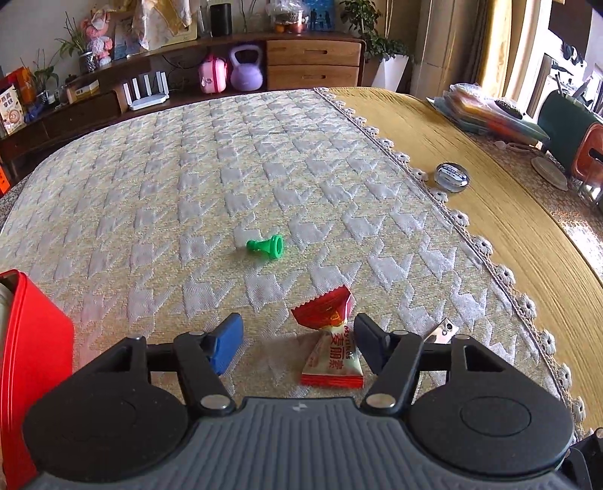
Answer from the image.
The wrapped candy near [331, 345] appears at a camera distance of 0.138 metres.
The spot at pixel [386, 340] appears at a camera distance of 0.101 metres.
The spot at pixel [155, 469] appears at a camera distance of 0.036 metres.
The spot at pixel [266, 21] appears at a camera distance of 1.247 metres.
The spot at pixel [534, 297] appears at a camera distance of 0.175 metres.
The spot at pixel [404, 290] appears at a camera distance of 0.183 metres.
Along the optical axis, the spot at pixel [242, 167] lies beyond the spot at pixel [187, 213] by 0.045 metres.
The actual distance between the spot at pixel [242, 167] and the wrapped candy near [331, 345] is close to 0.203 metres.
